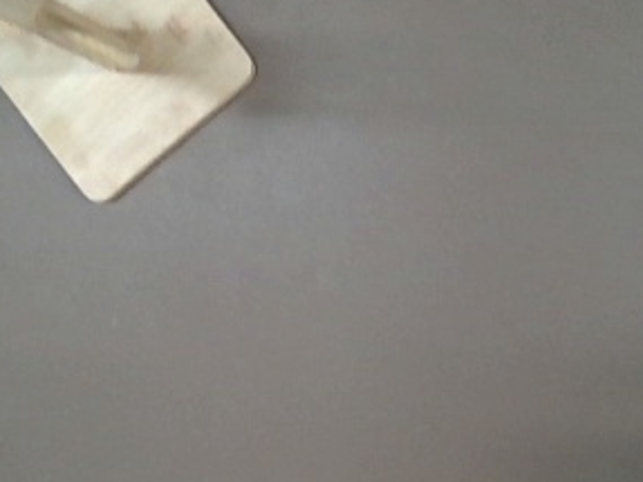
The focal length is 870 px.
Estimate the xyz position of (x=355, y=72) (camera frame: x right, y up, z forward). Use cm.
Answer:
(2.5, 12.0, 64.4)

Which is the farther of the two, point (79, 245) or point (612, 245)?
point (79, 245)

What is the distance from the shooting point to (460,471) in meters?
0.632

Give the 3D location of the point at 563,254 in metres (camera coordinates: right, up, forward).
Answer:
(0.175, -0.010, 0.621)

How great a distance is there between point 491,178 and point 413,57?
10.3cm

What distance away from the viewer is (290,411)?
652 mm

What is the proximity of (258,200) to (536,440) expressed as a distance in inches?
10.70

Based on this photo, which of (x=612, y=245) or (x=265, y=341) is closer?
(x=612, y=245)

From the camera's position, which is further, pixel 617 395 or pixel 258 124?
pixel 258 124

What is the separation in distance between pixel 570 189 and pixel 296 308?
21.7cm

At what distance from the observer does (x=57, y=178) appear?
680 mm

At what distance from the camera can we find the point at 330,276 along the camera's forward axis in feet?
2.123

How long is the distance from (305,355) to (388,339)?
64 mm

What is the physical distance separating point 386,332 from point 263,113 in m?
0.185

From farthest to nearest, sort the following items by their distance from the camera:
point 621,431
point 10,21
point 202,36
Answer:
point 202,36 > point 621,431 > point 10,21

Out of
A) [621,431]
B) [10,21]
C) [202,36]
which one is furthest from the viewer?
[202,36]

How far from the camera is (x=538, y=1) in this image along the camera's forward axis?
0.623m

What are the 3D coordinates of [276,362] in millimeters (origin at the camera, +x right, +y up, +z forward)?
(-33, -92, 654)

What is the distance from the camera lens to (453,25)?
2.076 ft

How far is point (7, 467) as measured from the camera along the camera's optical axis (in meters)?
0.688

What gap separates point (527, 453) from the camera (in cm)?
62.5

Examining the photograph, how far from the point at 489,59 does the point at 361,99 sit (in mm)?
95

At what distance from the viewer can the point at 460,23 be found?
24.88 inches
